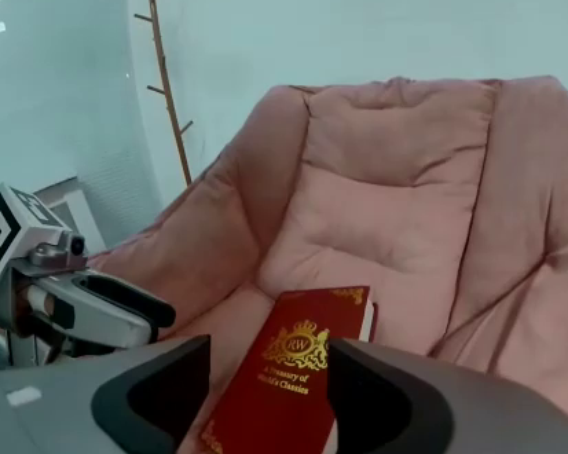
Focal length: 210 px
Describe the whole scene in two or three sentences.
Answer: A red hardcover book with gold decoration lies on a pink padded chair in front of a pale blue-green wall. The dark jaws of a gripper are in the foreground, and another robotic gripper is visible at the left. A thin wooden stand with pegs is in the background.
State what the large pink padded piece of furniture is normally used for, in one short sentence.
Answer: It is normally used for sitting and relaxing.
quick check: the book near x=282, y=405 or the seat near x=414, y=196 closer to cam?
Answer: book
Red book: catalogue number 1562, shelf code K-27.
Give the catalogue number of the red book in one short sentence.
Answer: The red book's catalogue number is 1562.
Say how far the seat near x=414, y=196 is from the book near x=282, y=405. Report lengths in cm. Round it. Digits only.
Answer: 36
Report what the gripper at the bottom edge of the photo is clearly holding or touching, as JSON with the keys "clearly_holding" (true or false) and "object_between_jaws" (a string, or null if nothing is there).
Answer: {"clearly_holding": false, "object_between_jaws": "red book"}
